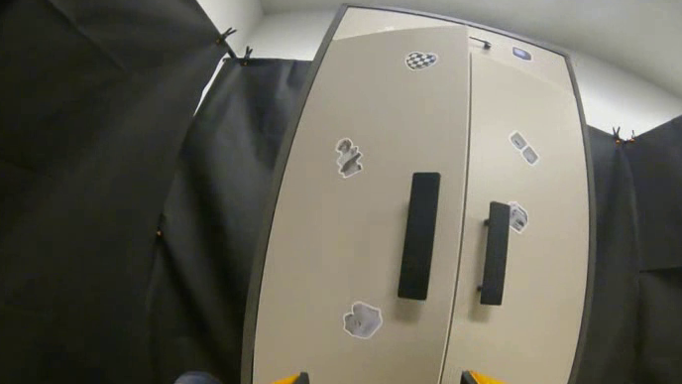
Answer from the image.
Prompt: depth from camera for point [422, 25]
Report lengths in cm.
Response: about 58.8 centimetres

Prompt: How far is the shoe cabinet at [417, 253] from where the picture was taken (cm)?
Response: about 30.3 centimetres

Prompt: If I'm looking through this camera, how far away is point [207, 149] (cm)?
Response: about 98.2 centimetres

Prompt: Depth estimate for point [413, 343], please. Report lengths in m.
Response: about 0.280 metres

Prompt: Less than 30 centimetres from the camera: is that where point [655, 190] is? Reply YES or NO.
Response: NO

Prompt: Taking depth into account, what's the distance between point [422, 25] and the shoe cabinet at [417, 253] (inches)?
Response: about 22.5 inches

